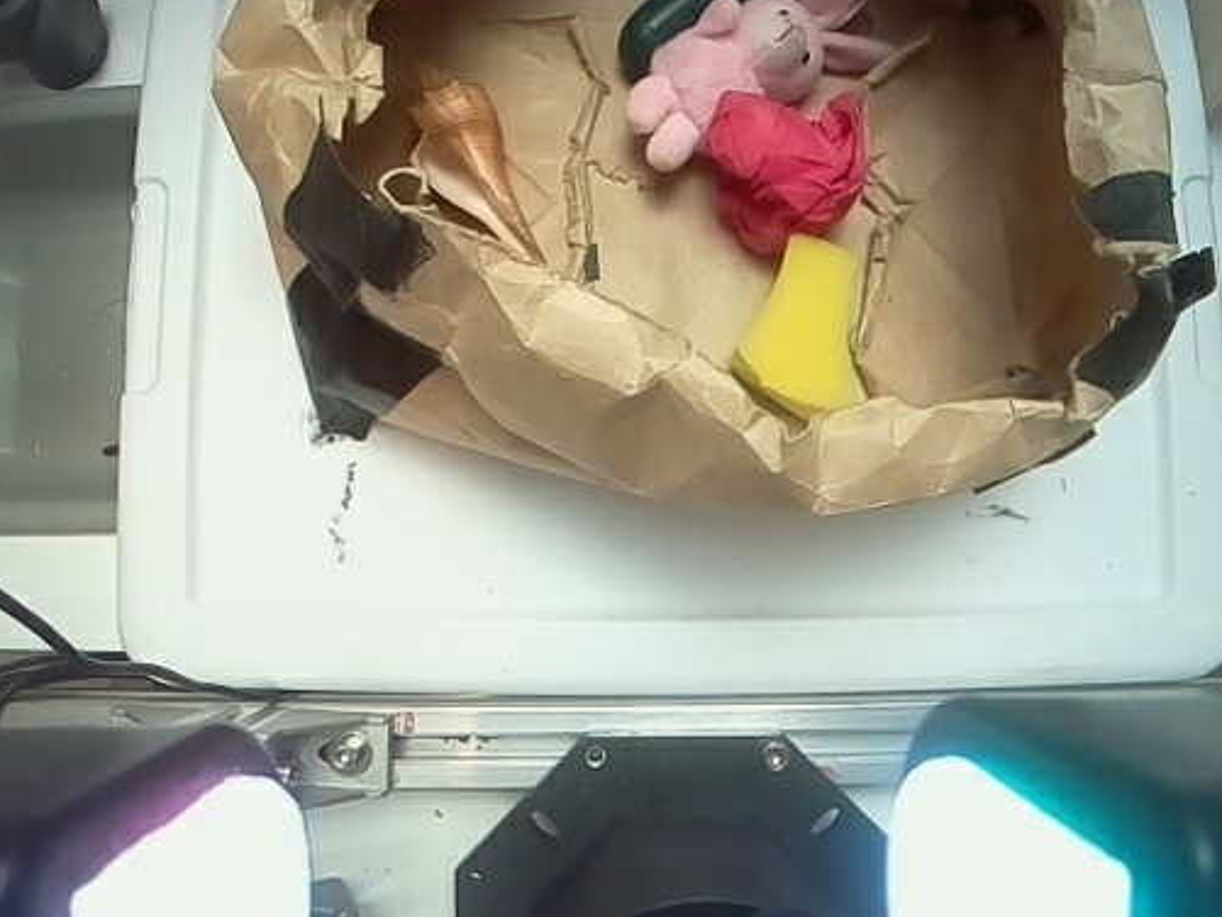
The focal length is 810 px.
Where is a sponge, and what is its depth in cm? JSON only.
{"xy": [796, 357], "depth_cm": 26.4}
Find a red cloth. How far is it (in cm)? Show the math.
Pixel: (791, 167)
Opposite edges: (723, 174), (864, 174)
Span in the image = 864 - 723 = 141 px
Actual span: about 4.6 cm
Distance from the camera = focal length * actual span / span in the image = 810 * 4.6 / 141 = 26.4 cm
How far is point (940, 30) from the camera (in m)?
0.29
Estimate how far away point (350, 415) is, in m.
0.29
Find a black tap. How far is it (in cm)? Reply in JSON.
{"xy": [10, 13], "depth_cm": 26.2}
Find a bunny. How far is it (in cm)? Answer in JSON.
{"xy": [764, 45], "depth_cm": 26.6}
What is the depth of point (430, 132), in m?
0.27
